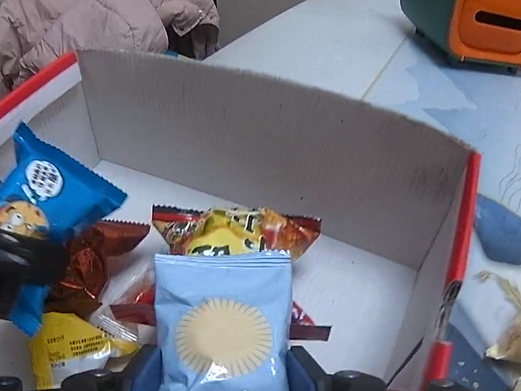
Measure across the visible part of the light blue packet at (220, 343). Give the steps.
Actual size ~ 4.4 cm
Edge pixels: (158, 340), (286, 347)
Size in the image = sqrt((286 - 158)**2 + (347 - 340)**2) = 128 px
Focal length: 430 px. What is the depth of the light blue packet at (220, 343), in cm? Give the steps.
Distance from the camera = focal length * actual size / size in the image = 430 * 4.4 / 128 = 14.8 cm
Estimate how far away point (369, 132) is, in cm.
22.2
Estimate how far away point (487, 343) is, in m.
0.239
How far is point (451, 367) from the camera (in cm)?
23.3
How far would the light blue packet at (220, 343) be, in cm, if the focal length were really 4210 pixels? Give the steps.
Distance from the camera = focal length * actual size / size in the image = 4210 * 4.4 / 128 = 144.7 cm
